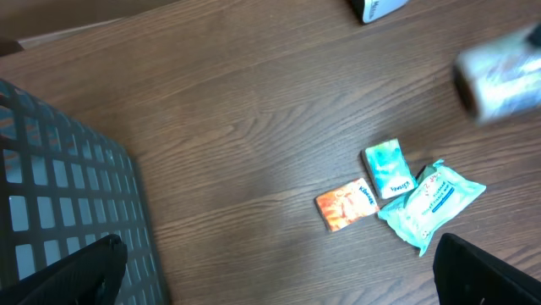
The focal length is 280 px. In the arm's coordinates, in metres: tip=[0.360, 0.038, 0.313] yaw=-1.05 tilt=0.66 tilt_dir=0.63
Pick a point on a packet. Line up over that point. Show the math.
Packet: at (425, 207)
Going straight down, the gripper lands at: (288, 217)
Error right in the picture ≈ 0.185 m
Error up in the picture ≈ 0.015 m
Picture right, in the arm's axes = (cos(yaw), sin(yaw)) = (cos(-1.05), sin(-1.05)) = (0.498, -0.867)
Picture up, in the arm's axes = (-sin(yaw), cos(yaw)) = (0.867, 0.498)
Move = error right × picture right + error up × picture up = 0.185 × (0.498, -0.867) + 0.015 × (0.867, 0.498) = (0.105, -0.153) m
Goal = tip + move = (0.360, 0.038) + (0.105, -0.153) = (0.465, -0.115) m
Distance to move = √(0.105² + (-0.153)²) = 0.186 m
Lined up before the move (within 0.02 m)? 0.186 ≥ 0.02, so no
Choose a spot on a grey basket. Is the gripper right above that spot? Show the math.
Grey basket: at (72, 194)
Going straight down, the gripper lands at: (288, 217)
Error right in the picture ≈ -0.199 m
Error up in the picture ≈ 0.025 m
Picture right, in the arm's axes = (cos(yaw), sin(yaw)) = (cos(-1.05), sin(-1.05)) = (0.498, -0.867)
Picture up, in the arm's axes = (-sin(yaw), cos(yaw)) = (0.867, 0.498)
Move = error right × picture right + error up × picture up = -0.199 × (0.498, -0.867) + 0.025 × (0.867, 0.498) = (-0.077, 0.185) m
Goal = tip + move = (0.360, 0.038) + (-0.077, 0.185) = (0.283, 0.223) m
Distance to move = √((-0.077)² + 0.185²) = 0.200 m
Lined up (within 0.02 m)? 0.200 ≥ 0.02, so no
